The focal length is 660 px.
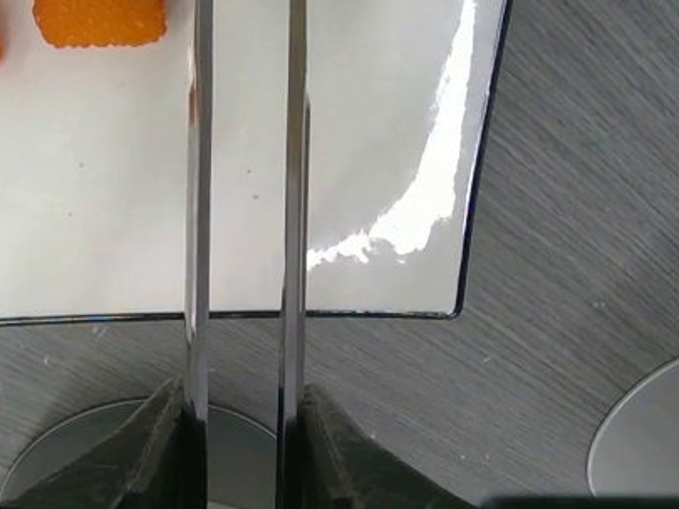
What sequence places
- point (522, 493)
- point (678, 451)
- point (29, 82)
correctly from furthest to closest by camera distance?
point (522, 493), point (678, 451), point (29, 82)

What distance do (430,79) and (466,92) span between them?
0.040 feet

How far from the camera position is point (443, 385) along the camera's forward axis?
0.897 feet

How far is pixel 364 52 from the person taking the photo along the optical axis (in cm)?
19.9

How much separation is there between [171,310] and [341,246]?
5.9 centimetres

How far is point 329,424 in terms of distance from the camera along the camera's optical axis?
11.0 centimetres

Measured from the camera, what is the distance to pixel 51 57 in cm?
18.0

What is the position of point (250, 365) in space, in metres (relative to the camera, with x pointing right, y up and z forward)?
(-0.034, -0.043, 0.248)

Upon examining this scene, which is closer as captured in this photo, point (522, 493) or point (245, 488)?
point (245, 488)

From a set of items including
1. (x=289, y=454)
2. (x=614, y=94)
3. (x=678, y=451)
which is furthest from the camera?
(x=678, y=451)

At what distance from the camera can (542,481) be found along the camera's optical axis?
0.311 metres

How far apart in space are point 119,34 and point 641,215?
19.4 cm

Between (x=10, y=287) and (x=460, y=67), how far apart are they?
0.500ft

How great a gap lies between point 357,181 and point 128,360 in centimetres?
10.6

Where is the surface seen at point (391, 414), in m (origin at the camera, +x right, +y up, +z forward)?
(0.021, -0.067, 0.274)

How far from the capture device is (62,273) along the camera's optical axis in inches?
7.87

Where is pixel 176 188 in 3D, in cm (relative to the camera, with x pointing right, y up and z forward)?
(-5.0, 2.0, 20.2)

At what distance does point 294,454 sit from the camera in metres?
0.117

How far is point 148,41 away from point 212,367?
0.399ft

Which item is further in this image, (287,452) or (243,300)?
(243,300)

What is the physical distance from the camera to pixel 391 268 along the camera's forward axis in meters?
0.221

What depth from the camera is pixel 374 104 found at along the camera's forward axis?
20.5 centimetres

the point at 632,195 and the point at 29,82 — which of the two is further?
the point at 632,195
